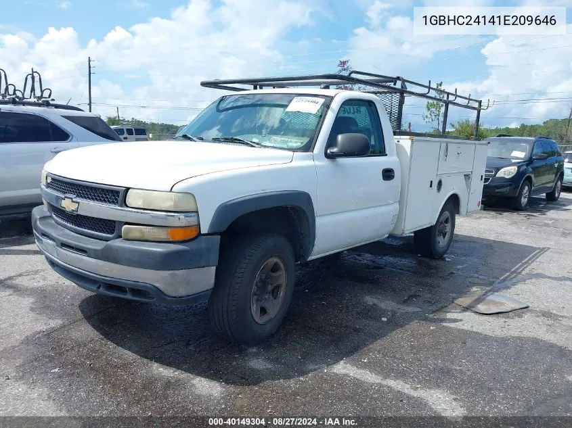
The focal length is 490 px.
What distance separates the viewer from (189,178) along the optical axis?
3.09 metres

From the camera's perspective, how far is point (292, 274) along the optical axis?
12.8 ft

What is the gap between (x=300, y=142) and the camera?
4082 mm

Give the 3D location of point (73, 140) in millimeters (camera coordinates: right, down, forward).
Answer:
(-3123, -1084, 7227)

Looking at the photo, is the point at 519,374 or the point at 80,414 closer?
the point at 80,414

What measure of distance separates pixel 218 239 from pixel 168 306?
5.32ft

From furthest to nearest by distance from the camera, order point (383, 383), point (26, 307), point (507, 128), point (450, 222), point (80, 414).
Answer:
point (507, 128) > point (450, 222) > point (26, 307) > point (383, 383) > point (80, 414)

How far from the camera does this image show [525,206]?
1209 cm

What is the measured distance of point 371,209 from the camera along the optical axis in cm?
467

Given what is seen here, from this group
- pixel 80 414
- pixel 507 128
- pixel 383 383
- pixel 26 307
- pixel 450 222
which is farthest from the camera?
pixel 507 128

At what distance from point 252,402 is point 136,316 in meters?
1.62

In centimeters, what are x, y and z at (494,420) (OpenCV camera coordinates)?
(124, 123, 292)

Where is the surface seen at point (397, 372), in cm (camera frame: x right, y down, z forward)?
(78, 111, 342)

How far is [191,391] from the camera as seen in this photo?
120 inches

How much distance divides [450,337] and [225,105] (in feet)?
9.82

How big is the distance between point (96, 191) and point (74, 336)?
123cm

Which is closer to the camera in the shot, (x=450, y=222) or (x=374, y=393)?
(x=374, y=393)

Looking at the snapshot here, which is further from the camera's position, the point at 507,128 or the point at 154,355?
the point at 507,128

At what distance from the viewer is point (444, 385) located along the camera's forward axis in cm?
329

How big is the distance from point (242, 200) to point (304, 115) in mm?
1341

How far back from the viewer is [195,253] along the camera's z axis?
10.0 feet

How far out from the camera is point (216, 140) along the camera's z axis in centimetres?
434

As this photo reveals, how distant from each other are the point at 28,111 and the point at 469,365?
646 cm
